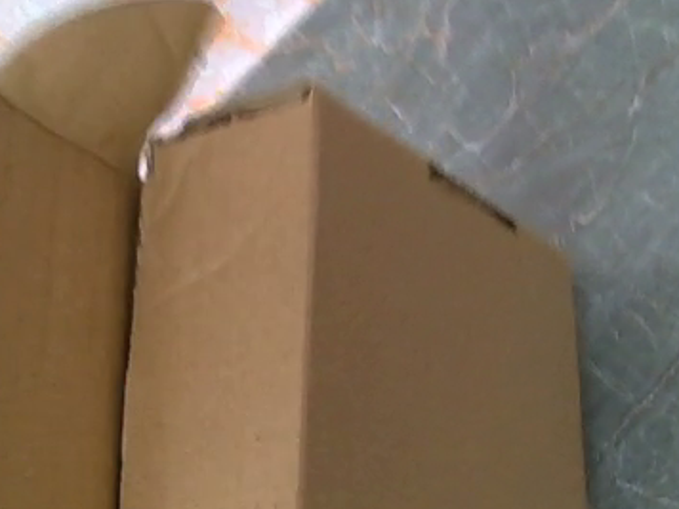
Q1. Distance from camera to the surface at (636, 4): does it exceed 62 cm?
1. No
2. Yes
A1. 1

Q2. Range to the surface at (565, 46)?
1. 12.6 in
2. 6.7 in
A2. 1

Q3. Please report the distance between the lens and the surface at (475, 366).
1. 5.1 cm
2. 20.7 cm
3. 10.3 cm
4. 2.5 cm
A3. 2

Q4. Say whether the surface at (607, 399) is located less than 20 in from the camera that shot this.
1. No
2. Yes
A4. 2

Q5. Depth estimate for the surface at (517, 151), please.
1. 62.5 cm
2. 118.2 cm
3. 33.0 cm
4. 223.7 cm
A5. 3

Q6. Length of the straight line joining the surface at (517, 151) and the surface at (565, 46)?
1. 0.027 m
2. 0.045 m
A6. 2

